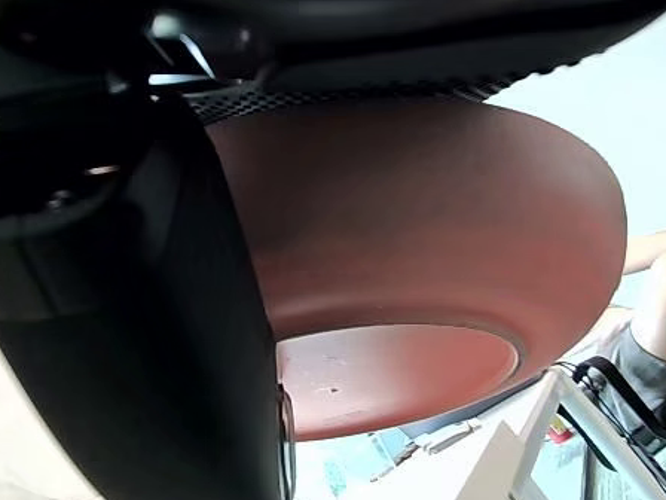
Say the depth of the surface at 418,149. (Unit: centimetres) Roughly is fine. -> Around 9 cm.
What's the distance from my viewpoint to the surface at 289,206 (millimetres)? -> Somewhere near 90 mm.
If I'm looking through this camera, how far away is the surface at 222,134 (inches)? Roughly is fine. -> Somewhere near 4 in.
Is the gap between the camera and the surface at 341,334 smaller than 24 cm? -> Yep
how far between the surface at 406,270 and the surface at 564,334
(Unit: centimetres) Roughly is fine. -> Around 6 cm, point to point.
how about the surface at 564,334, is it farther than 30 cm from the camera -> Nope
